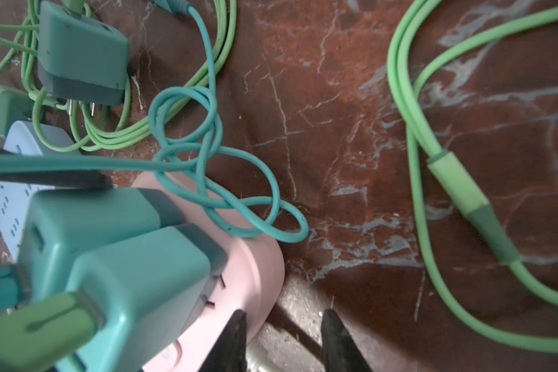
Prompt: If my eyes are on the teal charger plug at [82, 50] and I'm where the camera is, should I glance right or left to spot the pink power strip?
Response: right

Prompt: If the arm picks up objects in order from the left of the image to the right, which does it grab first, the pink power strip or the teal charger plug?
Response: the teal charger plug

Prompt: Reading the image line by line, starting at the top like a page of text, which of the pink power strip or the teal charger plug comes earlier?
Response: the teal charger plug

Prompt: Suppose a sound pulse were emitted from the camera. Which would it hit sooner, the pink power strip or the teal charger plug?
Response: the pink power strip

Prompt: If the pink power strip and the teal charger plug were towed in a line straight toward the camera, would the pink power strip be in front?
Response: yes

